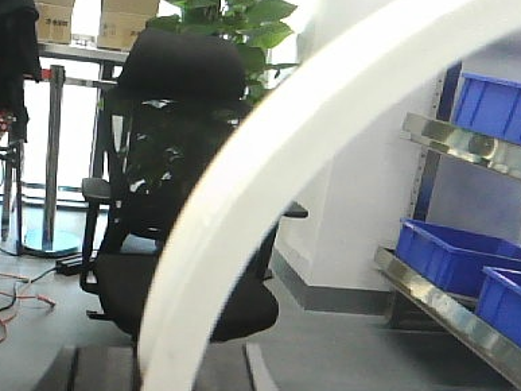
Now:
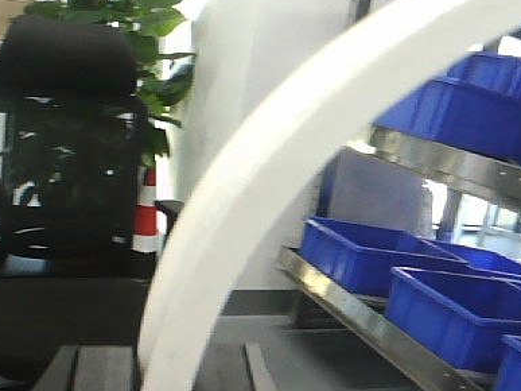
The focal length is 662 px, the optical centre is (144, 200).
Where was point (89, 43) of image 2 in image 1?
[204, 53]
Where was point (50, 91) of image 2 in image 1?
[169, 94]
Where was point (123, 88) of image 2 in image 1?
[232, 94]
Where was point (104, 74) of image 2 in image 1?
[216, 80]
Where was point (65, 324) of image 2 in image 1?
hidden
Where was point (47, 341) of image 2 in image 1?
hidden
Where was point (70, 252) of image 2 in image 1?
hidden
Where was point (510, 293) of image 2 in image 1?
out of view
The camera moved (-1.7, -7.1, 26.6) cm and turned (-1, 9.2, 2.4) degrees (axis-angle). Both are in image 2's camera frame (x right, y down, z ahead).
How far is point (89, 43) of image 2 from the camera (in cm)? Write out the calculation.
Match in image 1: (204, 53)
Lens distortion: small
Corrected for the turn = (204, 53) rotated by (1, -9.2, -2.4) degrees = (91, 41)
Disparity in x = 91 - 89 = 2 px, too small to triangulate
Depth by eye ≈ 191.9 cm
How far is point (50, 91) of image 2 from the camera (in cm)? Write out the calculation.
Match in image 1: (169, 94)
Lens distortion: small
Corrected for the turn = (169, 94) rotated by (1, -9.2, -2.4) degrees = (57, 83)
Disparity in y = 83 - 91 = -8 px, too small to triangulate
Depth by eye ≈ 191.3 cm
